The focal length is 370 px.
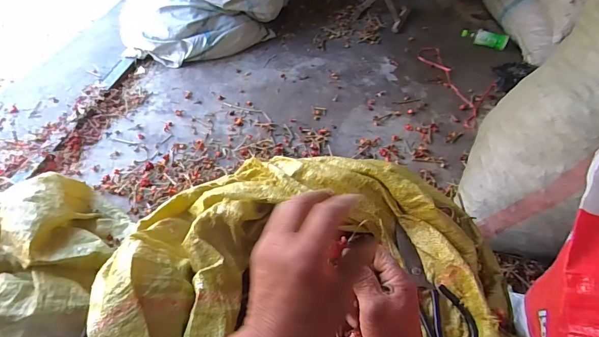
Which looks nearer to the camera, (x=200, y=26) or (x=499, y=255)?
(x=499, y=255)

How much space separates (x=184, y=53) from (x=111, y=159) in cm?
56.9

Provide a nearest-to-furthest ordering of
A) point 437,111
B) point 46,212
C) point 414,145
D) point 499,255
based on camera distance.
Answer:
point 46,212
point 499,255
point 414,145
point 437,111

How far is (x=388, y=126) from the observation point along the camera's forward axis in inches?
54.73

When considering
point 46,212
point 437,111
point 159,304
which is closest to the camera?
point 159,304

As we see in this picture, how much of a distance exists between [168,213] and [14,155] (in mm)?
915

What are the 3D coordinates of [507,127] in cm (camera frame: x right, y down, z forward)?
(56.2, -11.1, 99.6)

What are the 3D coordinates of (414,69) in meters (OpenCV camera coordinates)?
(0.495, -0.425, 1.582)

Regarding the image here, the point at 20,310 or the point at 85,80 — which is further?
the point at 85,80

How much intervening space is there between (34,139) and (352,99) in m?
1.137

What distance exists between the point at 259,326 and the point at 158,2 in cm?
151.5

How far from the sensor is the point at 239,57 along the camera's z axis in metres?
1.620

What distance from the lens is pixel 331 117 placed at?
1.393 metres

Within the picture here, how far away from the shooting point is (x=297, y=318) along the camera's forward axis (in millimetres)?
263

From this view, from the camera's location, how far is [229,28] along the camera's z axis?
155.4 centimetres

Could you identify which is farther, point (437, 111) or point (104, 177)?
point (437, 111)

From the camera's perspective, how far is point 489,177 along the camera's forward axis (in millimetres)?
1023

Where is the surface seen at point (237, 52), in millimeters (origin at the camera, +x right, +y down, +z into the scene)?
(-272, -509, 1620)

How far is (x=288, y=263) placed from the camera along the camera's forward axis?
26.8 cm

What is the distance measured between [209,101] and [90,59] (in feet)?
1.952

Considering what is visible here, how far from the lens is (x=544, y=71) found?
3.136 feet

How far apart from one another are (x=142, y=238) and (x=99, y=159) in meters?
0.844

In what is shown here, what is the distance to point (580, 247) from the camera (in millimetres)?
236
